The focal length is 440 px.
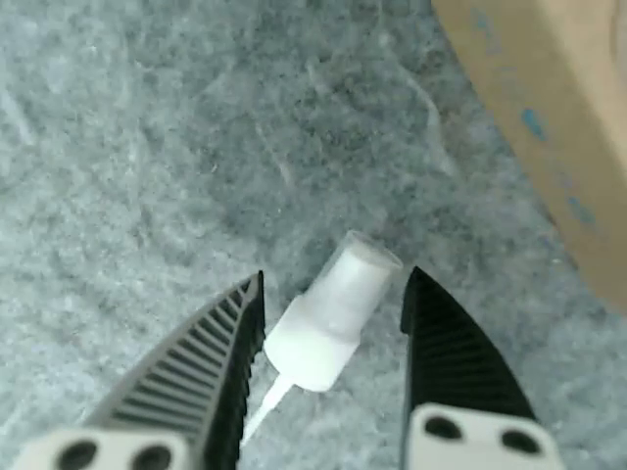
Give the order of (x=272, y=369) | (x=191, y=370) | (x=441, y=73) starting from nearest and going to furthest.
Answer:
(x=191, y=370), (x=441, y=73), (x=272, y=369)

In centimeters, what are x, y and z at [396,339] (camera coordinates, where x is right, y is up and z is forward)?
(2.6, -3.2, 13.7)

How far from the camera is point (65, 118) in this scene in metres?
0.13

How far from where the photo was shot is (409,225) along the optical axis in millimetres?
128

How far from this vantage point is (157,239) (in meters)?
0.13

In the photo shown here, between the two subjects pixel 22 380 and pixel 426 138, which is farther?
pixel 22 380

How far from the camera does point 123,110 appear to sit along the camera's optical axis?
0.12m

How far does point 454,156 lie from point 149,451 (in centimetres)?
10.0

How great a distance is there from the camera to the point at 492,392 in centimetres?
8.5

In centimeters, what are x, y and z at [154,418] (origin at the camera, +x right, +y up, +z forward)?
(-2.8, -3.2, 7.8)

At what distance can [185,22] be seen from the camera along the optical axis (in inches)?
4.66

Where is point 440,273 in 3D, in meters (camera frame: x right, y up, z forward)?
(0.038, -0.011, 0.131)

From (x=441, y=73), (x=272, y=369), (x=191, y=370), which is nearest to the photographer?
(x=191, y=370)

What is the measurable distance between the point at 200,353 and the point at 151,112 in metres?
0.07

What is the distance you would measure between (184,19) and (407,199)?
0.08 m

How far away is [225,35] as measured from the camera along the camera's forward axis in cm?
11.9

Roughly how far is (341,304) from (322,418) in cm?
5.1

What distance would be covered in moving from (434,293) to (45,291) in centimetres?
11.9

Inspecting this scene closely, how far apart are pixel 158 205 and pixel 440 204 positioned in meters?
0.08

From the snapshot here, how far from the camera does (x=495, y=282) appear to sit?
0.13m

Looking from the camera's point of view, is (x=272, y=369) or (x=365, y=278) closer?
(x=365, y=278)

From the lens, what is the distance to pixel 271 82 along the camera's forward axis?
12.1cm
